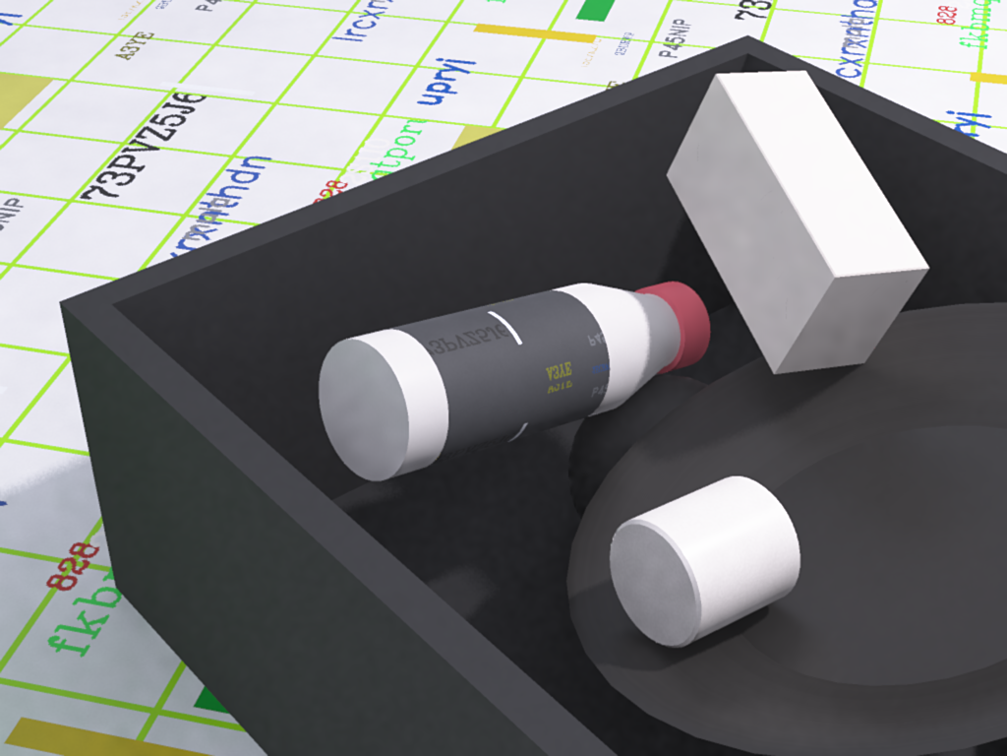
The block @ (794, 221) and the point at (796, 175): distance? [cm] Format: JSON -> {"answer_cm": 1.8}
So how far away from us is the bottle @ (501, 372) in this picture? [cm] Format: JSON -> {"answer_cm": 52.5}
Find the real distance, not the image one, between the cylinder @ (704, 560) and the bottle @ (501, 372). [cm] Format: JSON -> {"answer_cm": 9.3}
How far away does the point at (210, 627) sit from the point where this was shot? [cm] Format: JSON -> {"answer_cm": 54.4}
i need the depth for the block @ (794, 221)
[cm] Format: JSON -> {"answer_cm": 53.9}
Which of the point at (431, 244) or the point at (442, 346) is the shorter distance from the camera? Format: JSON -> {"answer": "point at (442, 346)"}
